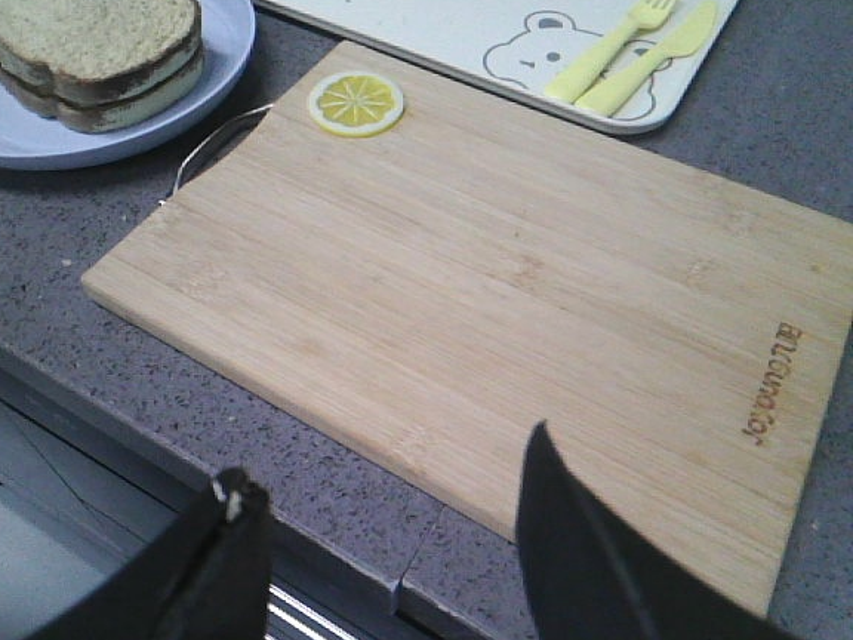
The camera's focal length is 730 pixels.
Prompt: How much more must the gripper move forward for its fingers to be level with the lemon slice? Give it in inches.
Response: 13.8 inches.

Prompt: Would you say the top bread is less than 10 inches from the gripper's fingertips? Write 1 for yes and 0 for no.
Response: 0

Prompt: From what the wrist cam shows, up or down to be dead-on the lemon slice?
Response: Up.

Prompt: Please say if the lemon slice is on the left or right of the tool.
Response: Left.

